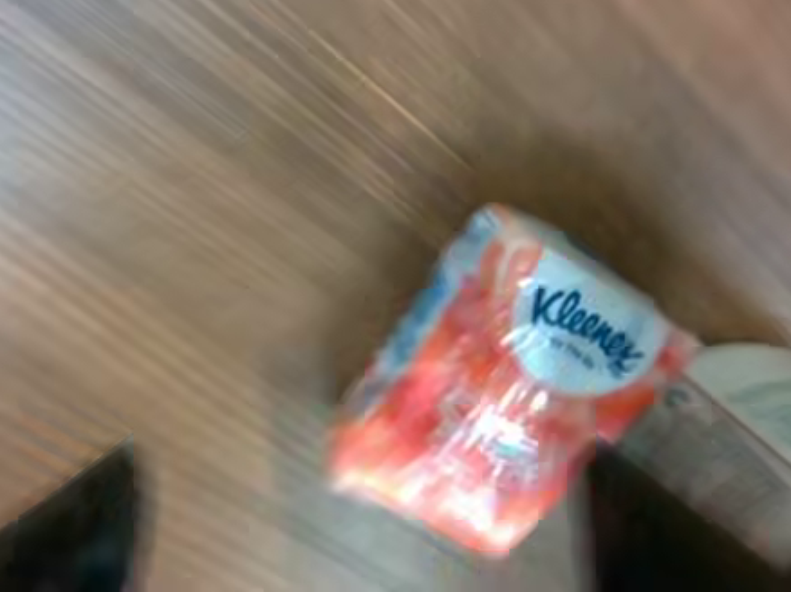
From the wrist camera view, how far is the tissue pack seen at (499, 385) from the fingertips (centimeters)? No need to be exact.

4 centimetres

